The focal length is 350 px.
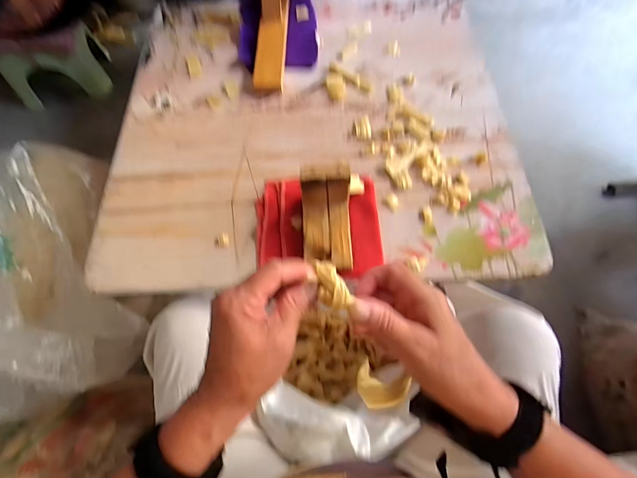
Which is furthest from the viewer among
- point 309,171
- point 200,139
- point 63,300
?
point 63,300

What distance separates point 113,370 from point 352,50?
2.254 feet

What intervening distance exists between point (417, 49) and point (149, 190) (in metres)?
0.512

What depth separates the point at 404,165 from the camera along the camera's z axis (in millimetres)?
505

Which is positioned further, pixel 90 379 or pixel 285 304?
pixel 90 379

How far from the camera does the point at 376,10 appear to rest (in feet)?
2.229

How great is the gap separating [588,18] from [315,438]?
6.422 feet

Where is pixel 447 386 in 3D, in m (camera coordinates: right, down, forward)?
(0.089, 0.102, 0.240)

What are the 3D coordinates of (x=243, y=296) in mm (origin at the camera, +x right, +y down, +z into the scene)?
(-53, 41, 247)

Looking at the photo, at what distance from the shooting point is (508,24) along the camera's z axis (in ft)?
4.502

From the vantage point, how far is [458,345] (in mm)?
251

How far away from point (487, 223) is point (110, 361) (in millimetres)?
630

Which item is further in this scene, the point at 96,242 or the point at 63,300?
the point at 63,300

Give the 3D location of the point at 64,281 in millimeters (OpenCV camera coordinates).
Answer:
(-444, 74, 609)

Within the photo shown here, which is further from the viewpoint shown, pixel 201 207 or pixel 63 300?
pixel 63 300

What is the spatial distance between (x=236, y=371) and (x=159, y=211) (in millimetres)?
334

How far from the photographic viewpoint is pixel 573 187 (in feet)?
3.510

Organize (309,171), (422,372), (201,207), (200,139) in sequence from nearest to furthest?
(422,372), (309,171), (201,207), (200,139)

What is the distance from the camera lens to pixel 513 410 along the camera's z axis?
247 mm

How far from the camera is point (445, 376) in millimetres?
240

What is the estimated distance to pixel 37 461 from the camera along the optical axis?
1.812 feet

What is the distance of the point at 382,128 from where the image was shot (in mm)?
542

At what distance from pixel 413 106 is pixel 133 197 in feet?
1.498
